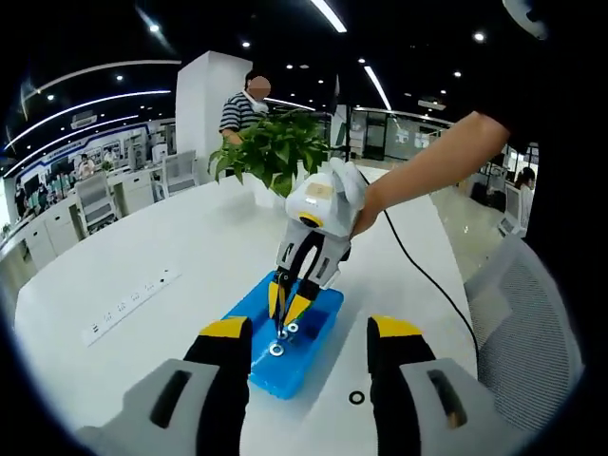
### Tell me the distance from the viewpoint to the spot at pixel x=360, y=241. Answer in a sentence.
Measured from the camera, the spot at pixel x=360, y=241 is 50.6cm away.

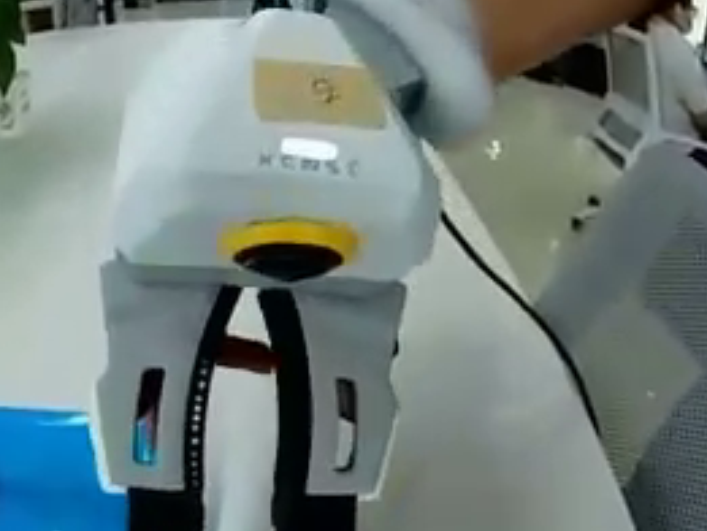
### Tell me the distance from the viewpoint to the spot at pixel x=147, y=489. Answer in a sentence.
Measured from the camera, the spot at pixel x=147, y=489 is 14.2cm away.

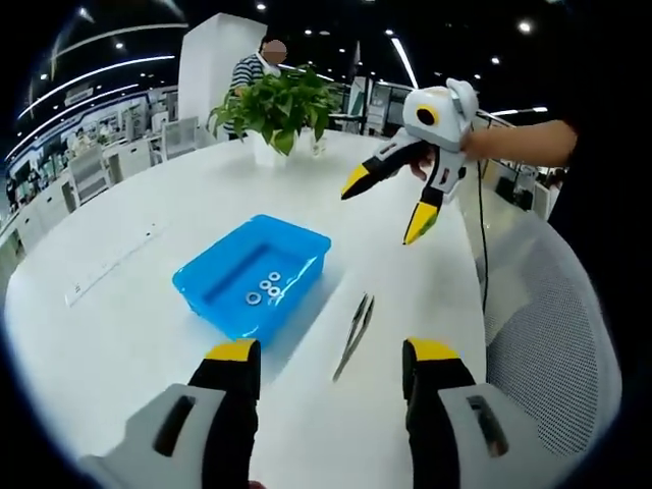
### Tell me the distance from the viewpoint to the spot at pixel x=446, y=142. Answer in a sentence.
Measured from the camera, the spot at pixel x=446, y=142 is 19.8cm away.

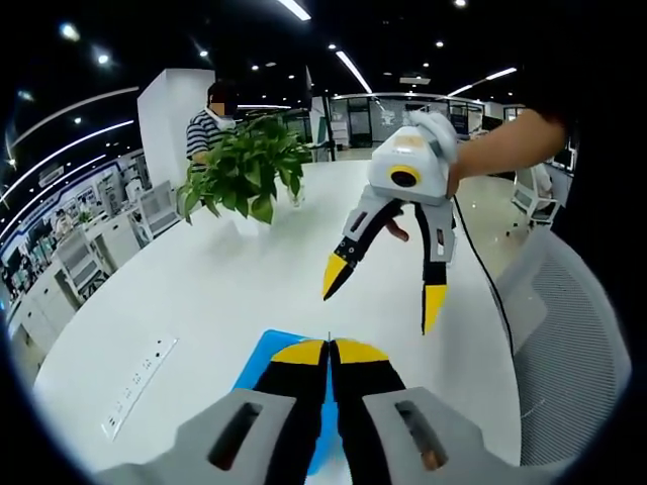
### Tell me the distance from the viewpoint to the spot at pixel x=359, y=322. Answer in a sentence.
Measured from the camera, the spot at pixel x=359, y=322 is 32.6cm away.

